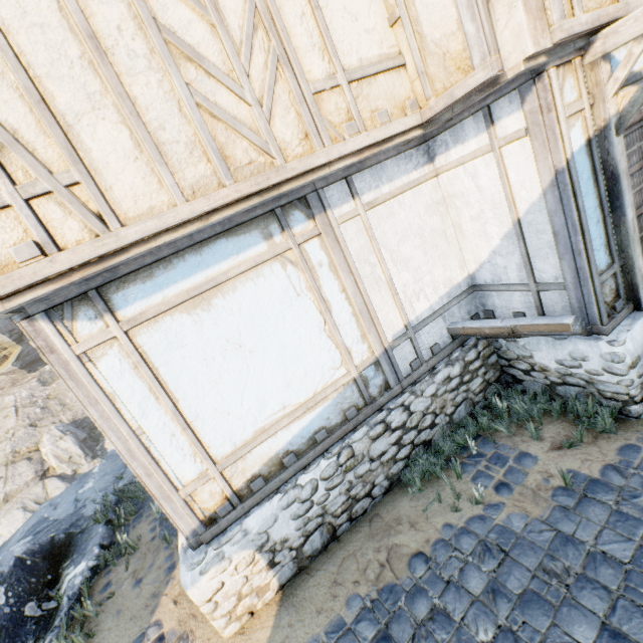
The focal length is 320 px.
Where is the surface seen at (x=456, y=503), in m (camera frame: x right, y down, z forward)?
(1.59, 2.14, 3.78)

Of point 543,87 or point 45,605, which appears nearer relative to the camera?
point 543,87

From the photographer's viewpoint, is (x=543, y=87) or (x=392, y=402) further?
(x=392, y=402)

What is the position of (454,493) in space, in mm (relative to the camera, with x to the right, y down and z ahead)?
(1614, 2089, 3898)

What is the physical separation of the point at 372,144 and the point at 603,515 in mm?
4265

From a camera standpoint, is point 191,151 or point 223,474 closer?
point 191,151

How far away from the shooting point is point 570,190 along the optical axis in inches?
130

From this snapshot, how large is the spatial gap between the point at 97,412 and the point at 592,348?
5.34 meters

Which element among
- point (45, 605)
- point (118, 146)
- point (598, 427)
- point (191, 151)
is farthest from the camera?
point (45, 605)

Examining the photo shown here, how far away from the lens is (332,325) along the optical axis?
3.96 metres

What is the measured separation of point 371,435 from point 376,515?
1.01m

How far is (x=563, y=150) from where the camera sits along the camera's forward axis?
318 cm

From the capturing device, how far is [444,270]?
4715 mm

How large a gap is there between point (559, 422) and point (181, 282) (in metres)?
4.88

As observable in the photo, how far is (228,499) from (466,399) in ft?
11.6

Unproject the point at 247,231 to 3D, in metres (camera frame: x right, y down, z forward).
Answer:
(-0.80, -0.98, 3.49)

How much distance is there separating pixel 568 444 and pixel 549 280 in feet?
6.49

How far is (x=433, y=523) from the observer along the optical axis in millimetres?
3682

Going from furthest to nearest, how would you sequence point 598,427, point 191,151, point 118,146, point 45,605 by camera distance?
point 45,605, point 598,427, point 191,151, point 118,146

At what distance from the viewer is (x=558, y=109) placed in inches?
120

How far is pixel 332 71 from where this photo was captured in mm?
3127

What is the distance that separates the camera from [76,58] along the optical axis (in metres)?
2.31

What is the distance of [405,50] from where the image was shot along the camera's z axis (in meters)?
3.37
